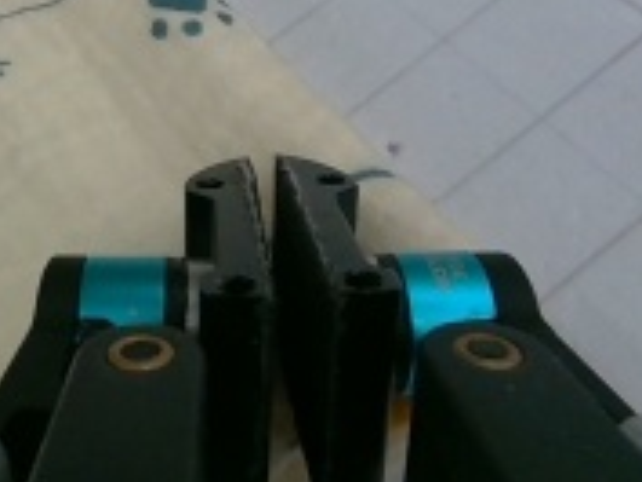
<question>Tell me the distance from the viewpoint to pixel 527,161.</question>
<answer>Approximately 12.0 centimeters.</answer>
<question>Distance from camera to pixel 524,139: does it exceed 20 centimeters? Reply YES or NO.</question>
<answer>NO</answer>
<question>Pixel 393,77 — depth?</question>
<answer>It's 12.7 centimeters away.</answer>
<question>Work out how far pixel 215,23 is from the camera's viewpoint.</question>
<answer>12.4 centimeters or so.</answer>
<question>what depth is pixel 404,96 at</question>
<answer>Its depth is about 12.6 centimeters.</answer>
<question>Camera distance of pixel 353,77?</question>
<answer>Around 12.7 centimeters.</answer>
